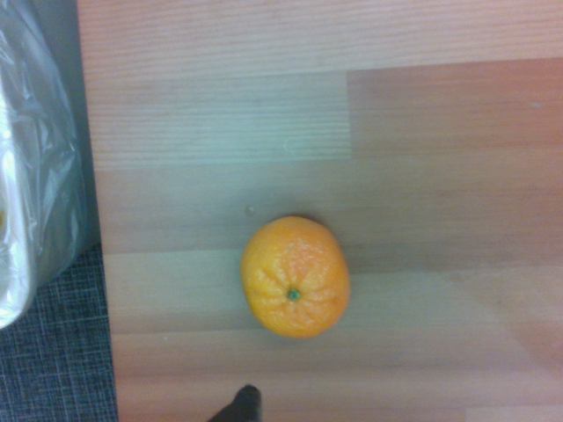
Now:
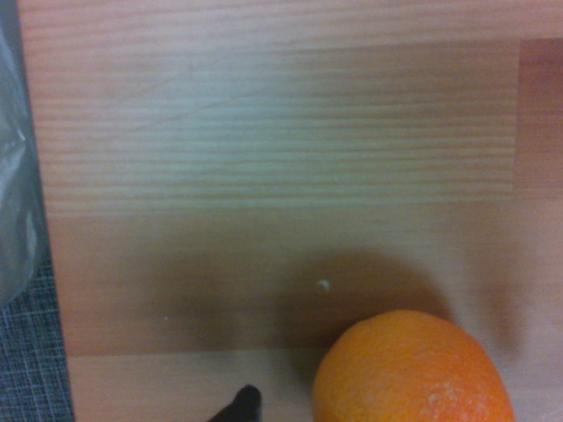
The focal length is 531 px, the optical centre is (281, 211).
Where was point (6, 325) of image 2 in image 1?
[42, 333]
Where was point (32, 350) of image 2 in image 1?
[64, 355]
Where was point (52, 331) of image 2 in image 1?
[81, 339]
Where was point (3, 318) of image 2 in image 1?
[40, 326]
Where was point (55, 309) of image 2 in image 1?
[85, 319]
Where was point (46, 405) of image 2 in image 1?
[73, 406]
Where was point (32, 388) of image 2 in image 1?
[62, 390]
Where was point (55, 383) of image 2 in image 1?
[82, 386]
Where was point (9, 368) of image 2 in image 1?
[43, 372]
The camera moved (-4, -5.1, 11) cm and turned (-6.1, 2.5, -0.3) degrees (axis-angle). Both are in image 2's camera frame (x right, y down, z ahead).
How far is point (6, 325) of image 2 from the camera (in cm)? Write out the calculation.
In image 1: (42, 333)
Lens distortion: small
Without the rotation = (42, 333) rotated by (6.1, -2.5, 0.3) degrees = (18, 275)
Shift in y = 275 − 325 = -50 px
Pixels from centre = 275 − 211 = 64 px
Depth = (focal length × move down − pixels from centre × move ahead) ÷ shift = (531 × (-5.1) − 64 × 11) ÷ (-50) = (-2708.1 − 704) ÷ (-50) = -3412.1 ÷ (-50) = 68.2 cm
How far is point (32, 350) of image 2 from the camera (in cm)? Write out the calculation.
In image 1: (64, 355)
Lens distortion: small
Without the rotation = (64, 355) rotated by (6.1, -2.5, 0.3) degrees = (41, 297)
Shift in y = 297 − 350 = -53 px
Pixels from centre = 297 − 211 = 86 px
Depth = (focal length × move down − pixels from centre × move ahead) ÷ shift = (531 × (-5.1) − 86 × 11) ÷ (-53) = (-2708.1 − 946) ÷ (-53) = -3654.1 ÷ (-53) = 68.9 cm
